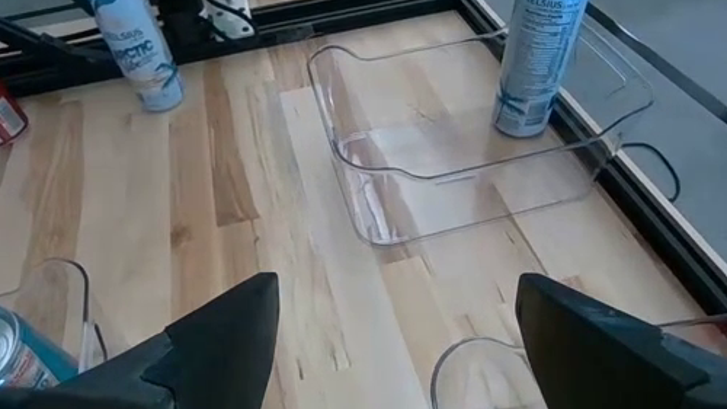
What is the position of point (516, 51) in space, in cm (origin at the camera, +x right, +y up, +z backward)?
(13.6, 13.5, -42.3)

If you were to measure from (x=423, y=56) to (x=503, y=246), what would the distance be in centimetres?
30.0

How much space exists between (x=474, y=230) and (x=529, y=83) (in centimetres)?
14.5

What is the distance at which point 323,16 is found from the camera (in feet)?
2.147

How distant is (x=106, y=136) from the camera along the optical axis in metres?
0.535

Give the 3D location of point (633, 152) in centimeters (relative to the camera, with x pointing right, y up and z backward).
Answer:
(93.1, 18.1, -164.9)

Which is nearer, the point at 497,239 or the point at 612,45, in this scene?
the point at 497,239

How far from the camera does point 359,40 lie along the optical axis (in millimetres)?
638

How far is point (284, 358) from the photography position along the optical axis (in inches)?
13.97

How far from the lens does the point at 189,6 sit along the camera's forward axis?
1.937 ft

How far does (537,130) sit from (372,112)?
17.6cm

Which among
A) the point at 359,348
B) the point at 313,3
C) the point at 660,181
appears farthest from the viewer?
the point at 660,181

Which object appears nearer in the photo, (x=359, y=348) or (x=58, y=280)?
(x=359, y=348)

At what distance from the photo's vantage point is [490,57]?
595 mm

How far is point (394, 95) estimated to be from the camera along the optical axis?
55.6cm

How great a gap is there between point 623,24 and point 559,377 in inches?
100.39

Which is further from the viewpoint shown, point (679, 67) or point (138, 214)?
point (679, 67)

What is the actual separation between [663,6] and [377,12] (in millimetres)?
2248

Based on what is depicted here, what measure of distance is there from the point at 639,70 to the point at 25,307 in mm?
2098

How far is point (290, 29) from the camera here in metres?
0.637

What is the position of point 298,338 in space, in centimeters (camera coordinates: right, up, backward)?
(-5.0, -10.4, -36.5)

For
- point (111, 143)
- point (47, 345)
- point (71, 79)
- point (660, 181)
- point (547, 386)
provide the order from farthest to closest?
point (660, 181), point (71, 79), point (111, 143), point (47, 345), point (547, 386)

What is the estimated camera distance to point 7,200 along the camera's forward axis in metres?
0.477
